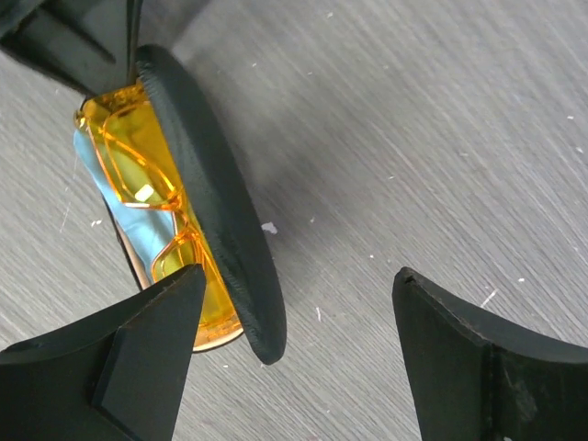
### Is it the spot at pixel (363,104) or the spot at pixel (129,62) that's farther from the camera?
spot at pixel (363,104)

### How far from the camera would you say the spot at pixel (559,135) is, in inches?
10

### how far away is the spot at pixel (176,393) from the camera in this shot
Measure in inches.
5

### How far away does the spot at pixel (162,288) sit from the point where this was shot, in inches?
5

